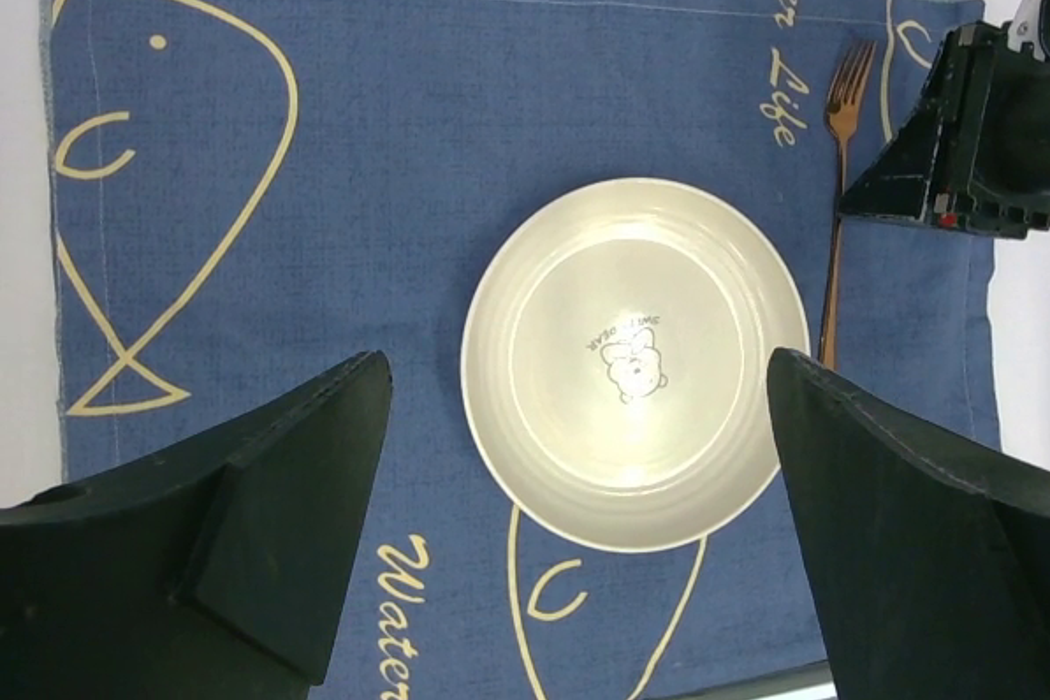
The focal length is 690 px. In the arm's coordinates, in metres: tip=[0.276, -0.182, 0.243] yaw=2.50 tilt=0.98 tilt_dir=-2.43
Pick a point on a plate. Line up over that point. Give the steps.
Plate: at (627, 322)
Where the gripper would land: (454, 347)
Gap right in the picture ~ 0.095 m
Gap up in the picture ~ 0.013 m
Picture right, in the arm's axes = (cos(yaw), sin(yaw)) = (cos(2.50), sin(2.50)) = (-0.801, 0.598)
Picture up, in the arm's axes = (-sin(yaw), cos(yaw)) = (-0.598, -0.801)
Move = gap right * picture right + gap up * picture up = 0.095 * (-0.801, 0.598) + 0.013 * (-0.598, -0.801) = (-0.084, 0.046) m
Target = tip + move = (0.276, -0.182) + (-0.084, 0.046) = (0.192, -0.136) m
Length of the move = sqrt((-0.084)**2 + 0.046**2) = 0.096 m
Lined up already (within 0.02 m)? 0.096 >= 0.02, so no
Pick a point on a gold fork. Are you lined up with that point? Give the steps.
Gold fork: at (850, 81)
Where the gripper would land: (454, 347)
Gap right in the picture ~ 0.244 m
Gap up in the picture ~ 0.163 m
Picture right, in the arm's axes = (cos(yaw), sin(yaw)) = (cos(2.50), sin(2.50)) = (-0.801, 0.598)
Picture up, in the arm's axes = (-sin(yaw), cos(yaw)) = (-0.598, -0.801)
Move = gap right * picture right + gap up * picture up = 0.244 * (-0.801, 0.598) + 0.163 * (-0.598, -0.801) = (-0.293, 0.015) m
Target = tip + move = (0.276, -0.182) + (-0.293, 0.015) = (-0.017, -0.167) m
Length of the move = sqrt((-0.293)**2 + 0.015**2) = 0.293 m
Lined up (within 0.02 m)? 0.293 >= 0.02, so no
